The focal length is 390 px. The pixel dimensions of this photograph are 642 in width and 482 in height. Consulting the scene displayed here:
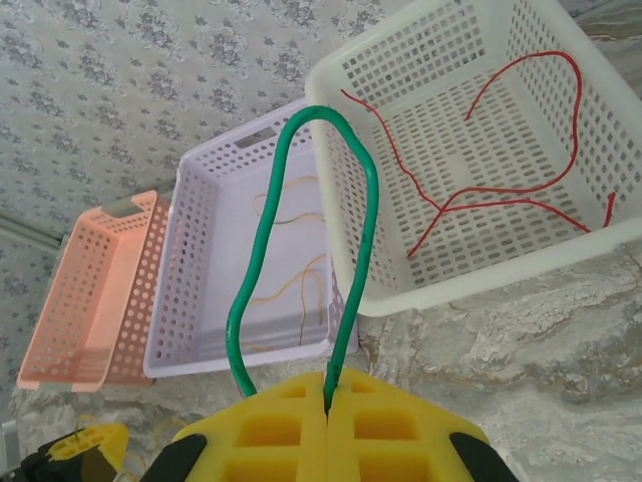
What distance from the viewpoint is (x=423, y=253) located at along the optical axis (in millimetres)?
433

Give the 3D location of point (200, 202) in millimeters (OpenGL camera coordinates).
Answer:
(-191, 61, -612)

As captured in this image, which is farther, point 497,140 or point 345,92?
point 345,92

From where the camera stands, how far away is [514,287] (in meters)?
0.38

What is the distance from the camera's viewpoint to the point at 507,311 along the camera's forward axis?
14.66 inches

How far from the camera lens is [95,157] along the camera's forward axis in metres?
0.69

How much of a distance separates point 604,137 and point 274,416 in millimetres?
372

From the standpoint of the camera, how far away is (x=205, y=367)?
0.41 metres

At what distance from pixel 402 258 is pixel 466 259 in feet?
0.23

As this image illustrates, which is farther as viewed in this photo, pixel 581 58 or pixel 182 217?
pixel 182 217

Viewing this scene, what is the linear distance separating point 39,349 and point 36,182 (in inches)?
13.04

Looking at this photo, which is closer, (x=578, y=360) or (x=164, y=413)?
(x=578, y=360)

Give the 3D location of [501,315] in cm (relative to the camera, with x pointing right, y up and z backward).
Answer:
(17.1, -7.1, -37.3)

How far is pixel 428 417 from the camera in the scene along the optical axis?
0.07 metres

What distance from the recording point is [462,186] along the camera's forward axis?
1.447 feet

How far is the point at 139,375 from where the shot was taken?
0.53 meters

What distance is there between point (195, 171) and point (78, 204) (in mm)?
363
